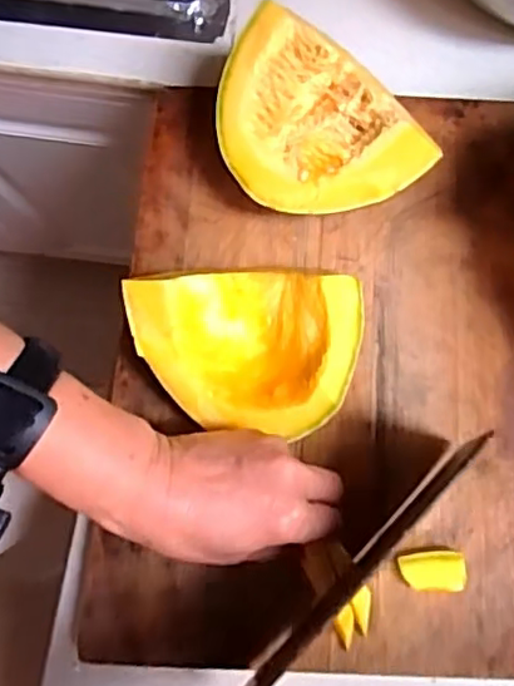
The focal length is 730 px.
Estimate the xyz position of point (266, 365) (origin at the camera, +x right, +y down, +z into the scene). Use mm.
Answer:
(8, 12, 458)

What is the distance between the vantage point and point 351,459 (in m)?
0.461

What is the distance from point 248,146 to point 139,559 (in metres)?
0.258

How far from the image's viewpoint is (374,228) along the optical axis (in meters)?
0.489

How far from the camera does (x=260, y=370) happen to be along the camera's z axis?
0.459 metres

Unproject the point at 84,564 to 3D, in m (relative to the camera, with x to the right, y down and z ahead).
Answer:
(-0.098, 0.127, 0.473)

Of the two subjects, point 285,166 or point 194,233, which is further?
point 194,233

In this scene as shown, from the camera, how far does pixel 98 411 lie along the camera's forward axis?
0.370 metres

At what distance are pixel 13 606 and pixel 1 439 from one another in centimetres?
38.6

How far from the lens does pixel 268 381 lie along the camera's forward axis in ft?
1.486

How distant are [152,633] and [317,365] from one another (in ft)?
0.602

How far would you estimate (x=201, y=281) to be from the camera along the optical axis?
453 mm

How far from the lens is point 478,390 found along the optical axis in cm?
46.6

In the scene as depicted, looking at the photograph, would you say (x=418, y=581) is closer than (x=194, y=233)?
Yes

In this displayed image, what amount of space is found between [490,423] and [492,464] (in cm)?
2.5

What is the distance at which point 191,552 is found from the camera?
384mm

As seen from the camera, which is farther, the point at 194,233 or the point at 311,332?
the point at 194,233

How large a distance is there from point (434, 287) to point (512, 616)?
8.03 inches

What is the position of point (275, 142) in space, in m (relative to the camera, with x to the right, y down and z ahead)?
(0.012, -0.127, 0.449)

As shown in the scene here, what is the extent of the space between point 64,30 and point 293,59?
226mm

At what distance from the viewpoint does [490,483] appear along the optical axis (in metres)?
0.454
